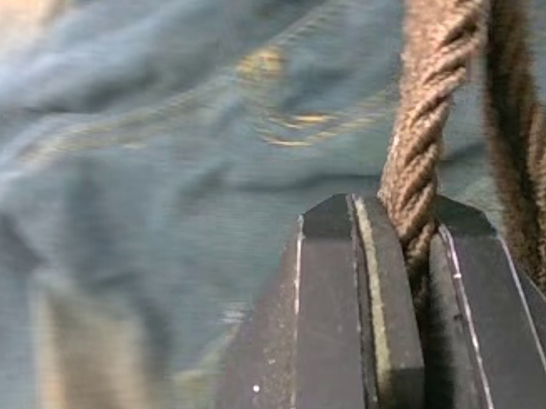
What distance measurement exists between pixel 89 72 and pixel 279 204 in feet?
0.34

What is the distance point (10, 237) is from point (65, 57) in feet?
0.26

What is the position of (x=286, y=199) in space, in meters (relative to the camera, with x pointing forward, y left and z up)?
(0.201, -0.004, 0.002)

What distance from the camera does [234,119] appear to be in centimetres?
21.5

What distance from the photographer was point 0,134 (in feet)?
1.00

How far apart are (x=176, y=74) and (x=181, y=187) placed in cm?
4.0

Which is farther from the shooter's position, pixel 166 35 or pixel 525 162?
pixel 166 35

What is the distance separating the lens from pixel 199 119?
22.5 centimetres

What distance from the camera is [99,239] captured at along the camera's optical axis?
0.827ft

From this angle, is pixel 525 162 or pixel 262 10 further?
pixel 262 10

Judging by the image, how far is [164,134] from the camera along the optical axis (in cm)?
23.5

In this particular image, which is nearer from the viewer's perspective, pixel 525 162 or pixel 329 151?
pixel 525 162

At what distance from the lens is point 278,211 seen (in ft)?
0.67

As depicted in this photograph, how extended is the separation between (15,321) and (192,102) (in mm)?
133

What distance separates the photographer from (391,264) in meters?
0.08

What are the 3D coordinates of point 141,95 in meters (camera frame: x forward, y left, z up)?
(0.243, 0.047, 0.039)

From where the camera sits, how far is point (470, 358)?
0.205ft

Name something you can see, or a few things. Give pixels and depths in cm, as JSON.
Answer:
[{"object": "braided belt", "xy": [453, 70], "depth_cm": 8.5}]
